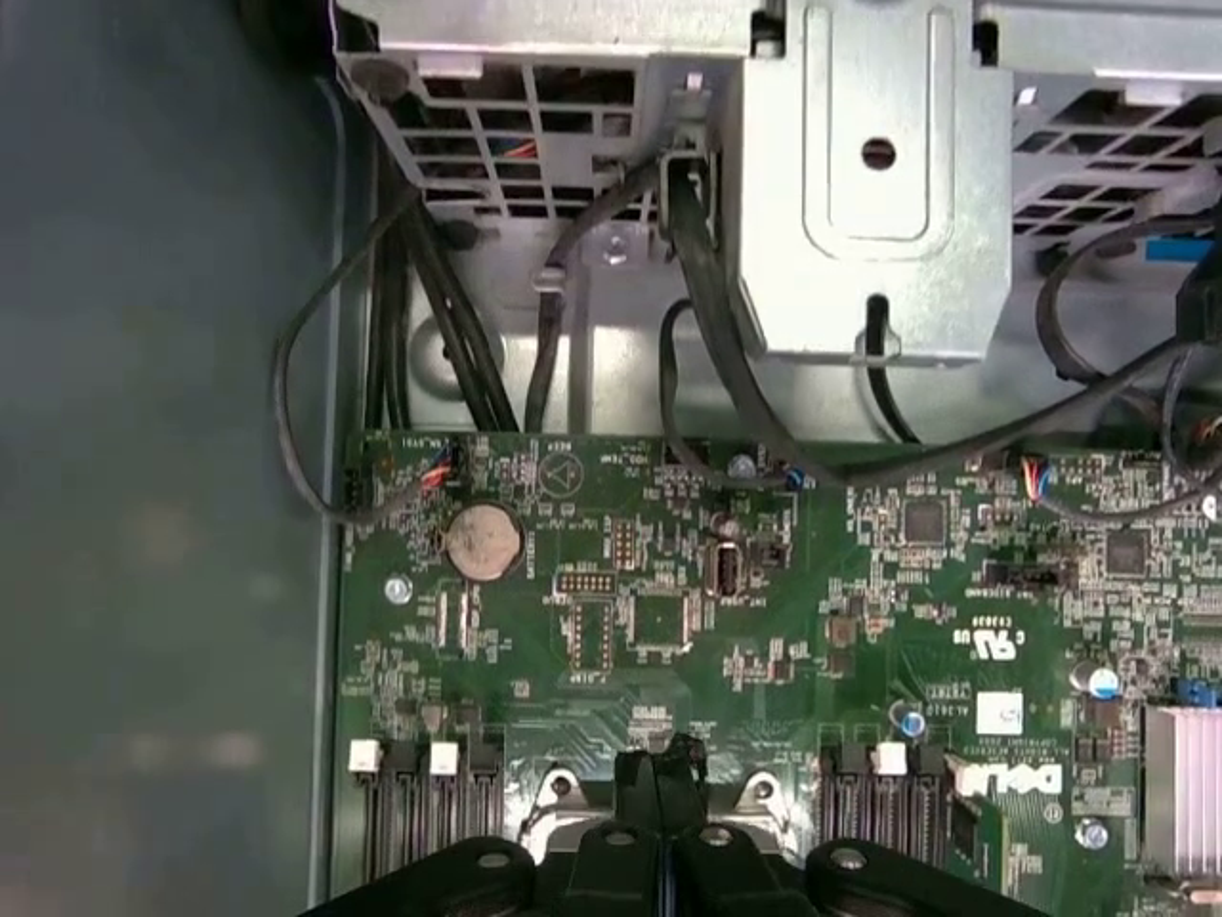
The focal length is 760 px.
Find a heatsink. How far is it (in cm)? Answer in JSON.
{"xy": [1180, 734], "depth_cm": 20.4}
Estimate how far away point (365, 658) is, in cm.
21.1
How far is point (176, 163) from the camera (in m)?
0.131
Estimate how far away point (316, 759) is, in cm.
20.2
